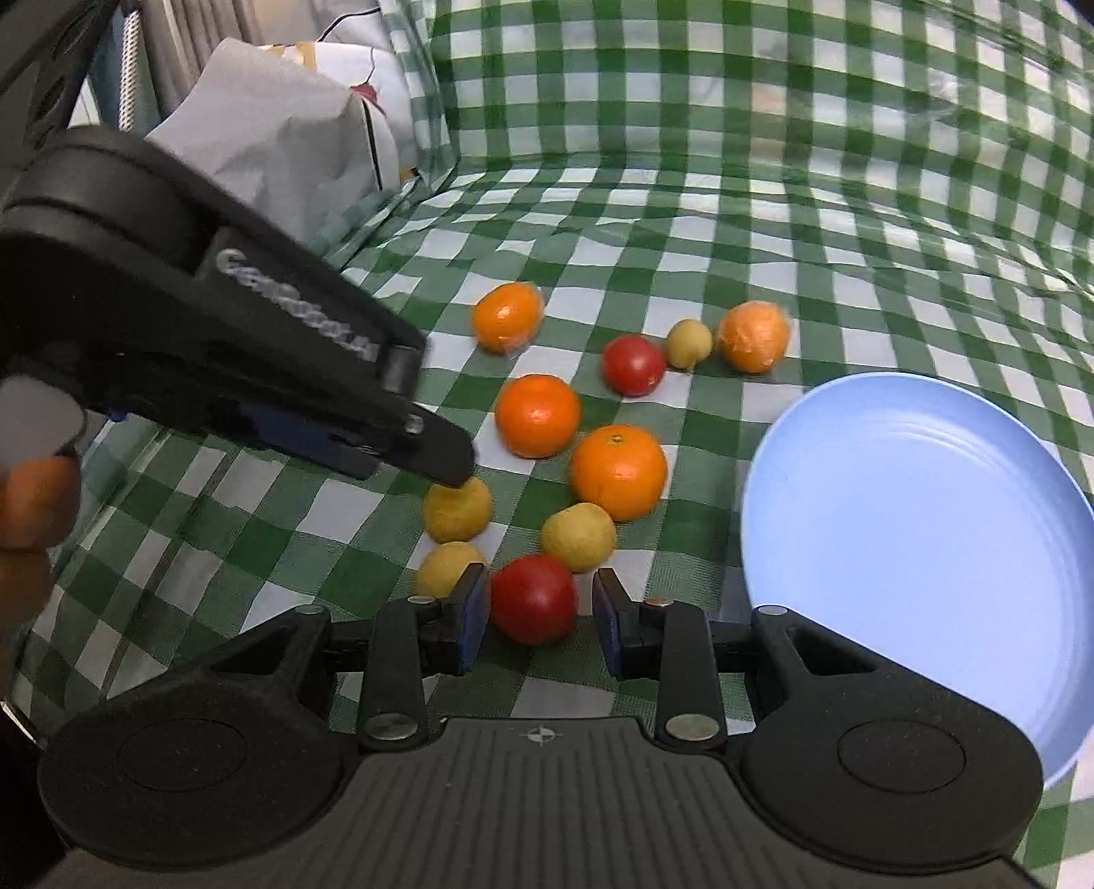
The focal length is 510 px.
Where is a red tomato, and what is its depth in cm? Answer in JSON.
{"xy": [533, 593], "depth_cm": 15.7}
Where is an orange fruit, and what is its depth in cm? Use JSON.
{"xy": [617, 467], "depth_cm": 19.4}
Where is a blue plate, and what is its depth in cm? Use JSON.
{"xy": [906, 513], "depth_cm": 18.1}
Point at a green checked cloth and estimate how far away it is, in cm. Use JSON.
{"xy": [875, 168], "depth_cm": 36.6}
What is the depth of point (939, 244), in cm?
31.9
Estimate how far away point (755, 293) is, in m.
0.298
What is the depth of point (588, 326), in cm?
29.6
